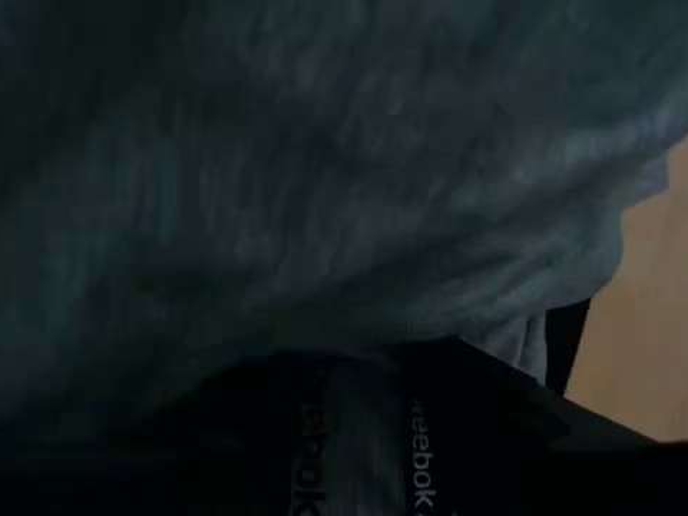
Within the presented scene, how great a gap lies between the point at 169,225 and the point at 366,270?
38mm

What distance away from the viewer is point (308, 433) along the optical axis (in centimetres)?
8.9

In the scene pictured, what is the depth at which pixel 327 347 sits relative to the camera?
9.7 cm

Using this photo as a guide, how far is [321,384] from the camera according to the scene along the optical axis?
9.4 cm

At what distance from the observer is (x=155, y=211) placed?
0.276 feet

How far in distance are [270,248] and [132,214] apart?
26 mm

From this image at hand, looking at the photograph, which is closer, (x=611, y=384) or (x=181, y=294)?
(x=181, y=294)

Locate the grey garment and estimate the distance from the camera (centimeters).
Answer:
[284, 187], 8.6 centimeters

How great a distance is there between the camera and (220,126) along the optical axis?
0.084m

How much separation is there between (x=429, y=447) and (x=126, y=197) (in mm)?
75

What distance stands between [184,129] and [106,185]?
0.018m

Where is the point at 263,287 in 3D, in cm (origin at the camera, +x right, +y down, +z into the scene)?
(-1.6, 0.6, 8.8)

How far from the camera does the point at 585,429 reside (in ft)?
0.199

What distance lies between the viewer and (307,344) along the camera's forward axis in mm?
96

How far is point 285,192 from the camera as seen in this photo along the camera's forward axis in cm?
8.7

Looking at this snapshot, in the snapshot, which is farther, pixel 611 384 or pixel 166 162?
pixel 611 384

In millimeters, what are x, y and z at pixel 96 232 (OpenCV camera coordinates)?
(-46, -5, 84)
